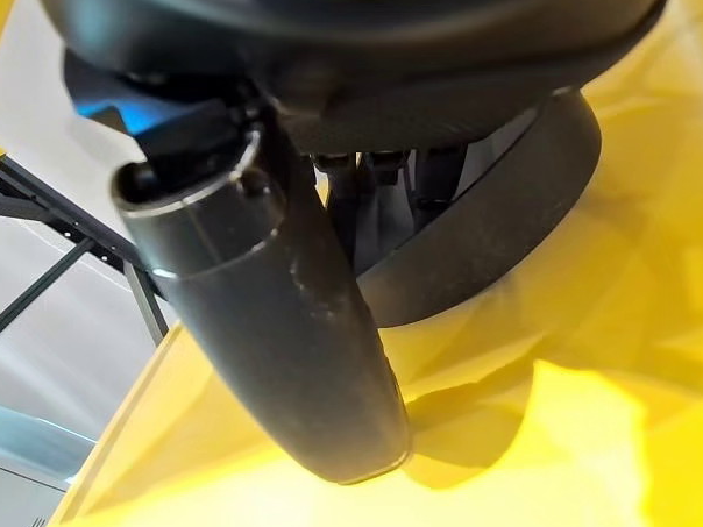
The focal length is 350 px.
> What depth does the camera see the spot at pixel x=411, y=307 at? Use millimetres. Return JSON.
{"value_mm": 141}
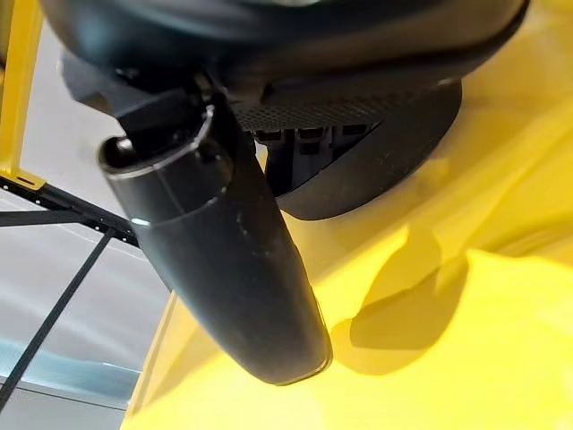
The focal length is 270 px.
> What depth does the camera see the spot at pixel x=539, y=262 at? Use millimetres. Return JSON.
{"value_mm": 98}
